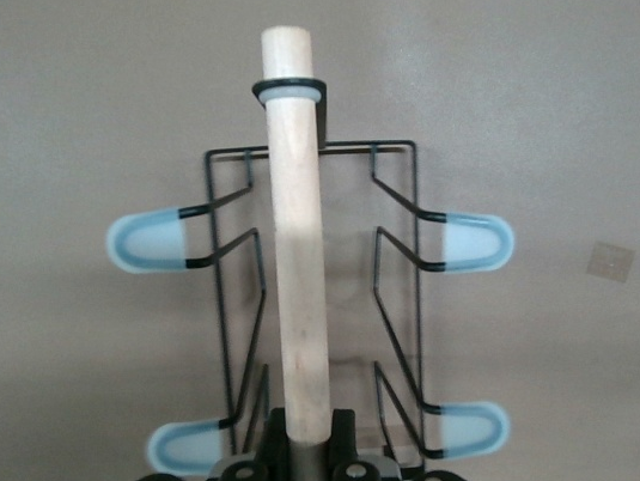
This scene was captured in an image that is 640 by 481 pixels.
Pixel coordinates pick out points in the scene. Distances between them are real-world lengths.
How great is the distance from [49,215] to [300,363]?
0.26 m

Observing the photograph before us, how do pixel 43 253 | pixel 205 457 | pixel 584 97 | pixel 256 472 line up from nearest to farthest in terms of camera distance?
pixel 256 472 < pixel 205 457 < pixel 584 97 < pixel 43 253

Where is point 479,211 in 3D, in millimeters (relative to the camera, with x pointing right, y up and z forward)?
(108, 20, 311)

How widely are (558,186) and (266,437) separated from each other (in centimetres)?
26.3

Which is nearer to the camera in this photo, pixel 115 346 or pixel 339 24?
pixel 339 24

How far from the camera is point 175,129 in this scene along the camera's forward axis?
1.025 ft

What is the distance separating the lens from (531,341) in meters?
0.32

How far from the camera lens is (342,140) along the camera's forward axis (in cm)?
30.9

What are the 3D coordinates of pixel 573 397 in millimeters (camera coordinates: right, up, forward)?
(183, -114, 320)

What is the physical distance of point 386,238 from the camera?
31.1cm

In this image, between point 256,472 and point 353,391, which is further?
point 353,391

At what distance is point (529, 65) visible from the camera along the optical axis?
0.30 meters

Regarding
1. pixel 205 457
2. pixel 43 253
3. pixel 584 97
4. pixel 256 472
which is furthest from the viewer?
pixel 43 253

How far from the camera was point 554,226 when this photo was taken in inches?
12.20

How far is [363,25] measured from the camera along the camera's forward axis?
302mm

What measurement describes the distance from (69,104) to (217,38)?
0.11 meters

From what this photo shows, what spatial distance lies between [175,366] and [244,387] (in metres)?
0.05

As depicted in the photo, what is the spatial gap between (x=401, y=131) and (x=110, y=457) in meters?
0.31

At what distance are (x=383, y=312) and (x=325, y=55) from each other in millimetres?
174

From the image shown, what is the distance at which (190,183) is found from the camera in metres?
0.32

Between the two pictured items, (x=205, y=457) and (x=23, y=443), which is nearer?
(x=205, y=457)

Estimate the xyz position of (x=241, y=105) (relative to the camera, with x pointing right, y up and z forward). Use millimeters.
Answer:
(-51, 88, 309)

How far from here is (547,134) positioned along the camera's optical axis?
30.5 centimetres
